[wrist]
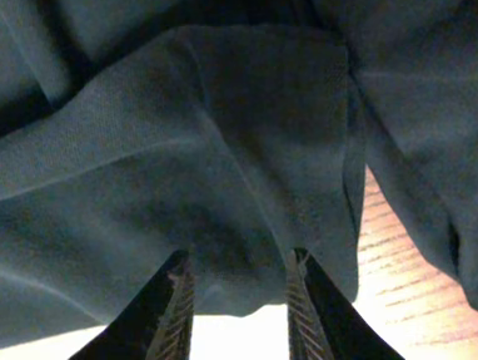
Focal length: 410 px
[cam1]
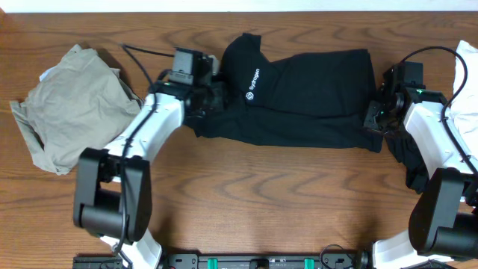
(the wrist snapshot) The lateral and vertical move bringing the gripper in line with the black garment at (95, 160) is 5 centimetres to the left and 1 centimetre up.
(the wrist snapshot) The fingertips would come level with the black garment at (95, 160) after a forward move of 5 centimetres.
